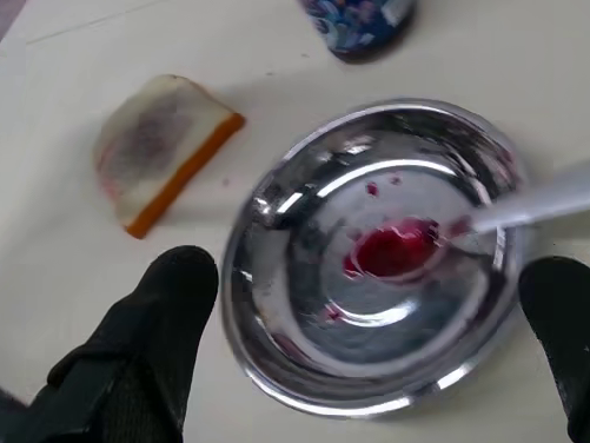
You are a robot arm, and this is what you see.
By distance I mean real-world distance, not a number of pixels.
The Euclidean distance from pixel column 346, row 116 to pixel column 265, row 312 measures 10 cm.
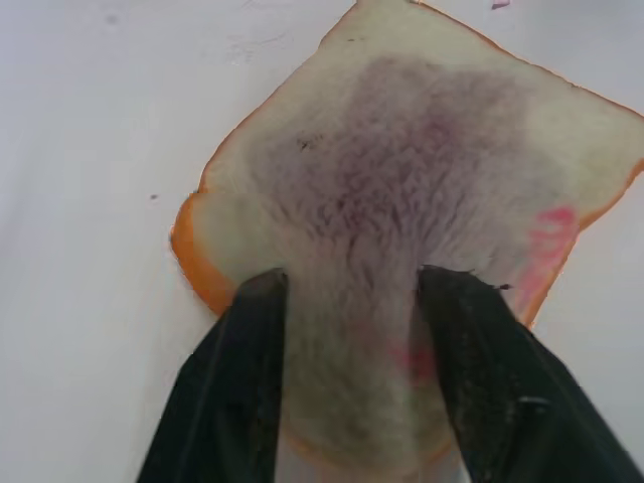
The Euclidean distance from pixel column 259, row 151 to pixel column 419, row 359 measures 7 cm.
